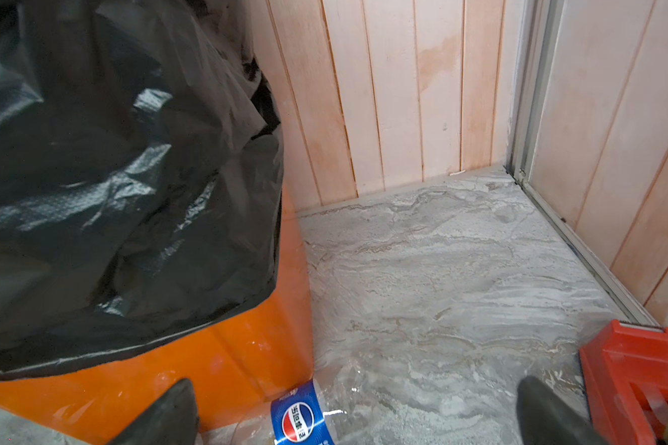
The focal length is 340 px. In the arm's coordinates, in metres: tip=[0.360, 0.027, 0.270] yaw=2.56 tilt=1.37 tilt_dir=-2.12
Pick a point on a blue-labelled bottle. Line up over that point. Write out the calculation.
Blue-labelled bottle: at (299, 426)
Where the gripper would land: below the image
Gap right in the image ≈ -0.080 m
Gap up in the image ≈ 0.069 m
Image right, in the arm's axes = (cos(yaw), sin(yaw)) = (cos(2.56), sin(2.56)) = (-0.836, 0.549)
Image up, in the arm's axes = (-sin(yaw), cos(yaw)) = (-0.549, -0.836)
Move = gap right × image right + gap up × image up = -0.080 × (-0.836, 0.549) + 0.069 × (-0.549, -0.836) = (0.029, -0.102) m
Goal = tip + move = (0.360, 0.027) + (0.029, -0.102) = (0.389, -0.075) m
Length of the move = √(0.029² + (-0.102)²) = 0.106 m
Already lined up (within 0.02 m)? 0.106 ≥ 0.02, so no
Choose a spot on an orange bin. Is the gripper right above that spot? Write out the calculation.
Orange bin: at (249, 357)
Where the gripper would land: below the image
Gap right in the image ≈ -0.111 m
Gap up in the image ≈ 0.101 m
Image right, in the arm's axes = (cos(yaw), sin(yaw)) = (cos(2.56), sin(2.56)) = (-0.836, 0.549)
Image up, in the arm's axes = (-sin(yaw), cos(yaw)) = (-0.549, -0.836)
Move = gap right × image right + gap up × image up = -0.111 × (-0.836, 0.549) + 0.101 × (-0.549, -0.836) = (0.037, -0.145) m
Goal = tip + move = (0.360, 0.027) + (0.037, -0.145) = (0.397, -0.118) m
Length of the move = √(0.037² + (-0.145)²) = 0.150 m
Lined up (within 0.02 m)? 0.150 ≥ 0.02, so no
